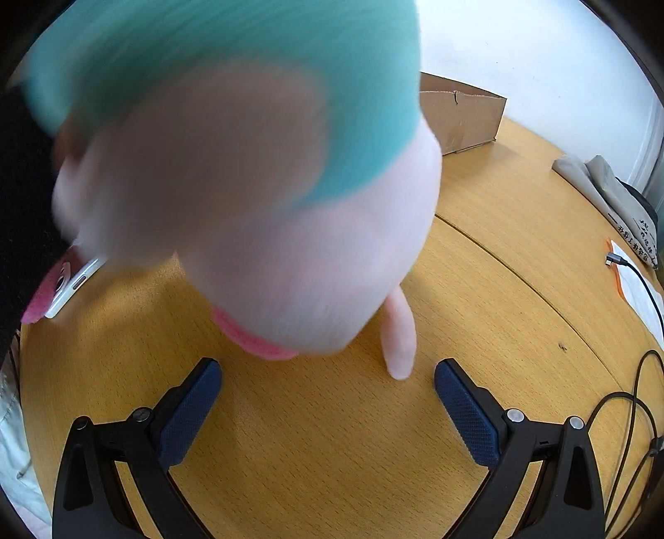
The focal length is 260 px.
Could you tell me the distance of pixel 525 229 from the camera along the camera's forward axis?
0.194 metres

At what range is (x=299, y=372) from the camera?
12.3cm

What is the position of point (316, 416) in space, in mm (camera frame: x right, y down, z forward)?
(-5, 63, 109)

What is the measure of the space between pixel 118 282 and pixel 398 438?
0.225 metres

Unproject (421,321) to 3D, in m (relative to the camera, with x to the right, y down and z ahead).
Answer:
(0.054, 0.022, 0.139)

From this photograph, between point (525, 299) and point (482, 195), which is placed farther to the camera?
point (482, 195)

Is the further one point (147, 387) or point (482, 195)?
point (482, 195)

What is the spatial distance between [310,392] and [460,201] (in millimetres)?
215

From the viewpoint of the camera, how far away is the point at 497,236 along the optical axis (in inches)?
7.30

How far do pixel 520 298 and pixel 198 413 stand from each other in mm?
205

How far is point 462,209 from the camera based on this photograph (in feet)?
0.679

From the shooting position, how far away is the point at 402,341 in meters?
0.123

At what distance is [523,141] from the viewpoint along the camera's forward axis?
0.404 metres

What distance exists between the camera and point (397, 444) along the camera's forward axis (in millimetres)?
99

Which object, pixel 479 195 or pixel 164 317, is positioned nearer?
pixel 164 317

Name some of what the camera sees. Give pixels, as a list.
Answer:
- pink case [62,286]

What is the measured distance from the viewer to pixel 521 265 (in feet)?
0.543

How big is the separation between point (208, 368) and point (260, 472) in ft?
0.179
